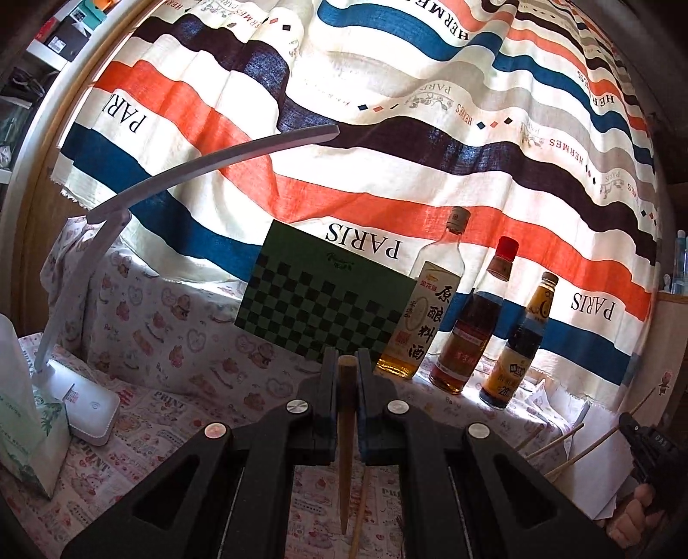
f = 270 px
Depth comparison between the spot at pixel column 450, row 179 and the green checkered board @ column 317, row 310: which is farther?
the spot at pixel column 450, row 179
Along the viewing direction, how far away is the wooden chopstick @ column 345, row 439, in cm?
10.3 cm
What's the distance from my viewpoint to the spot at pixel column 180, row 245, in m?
0.326 m
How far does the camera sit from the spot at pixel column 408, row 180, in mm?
359 mm
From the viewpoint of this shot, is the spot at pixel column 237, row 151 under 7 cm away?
no
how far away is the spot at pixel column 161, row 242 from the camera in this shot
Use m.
0.300 m
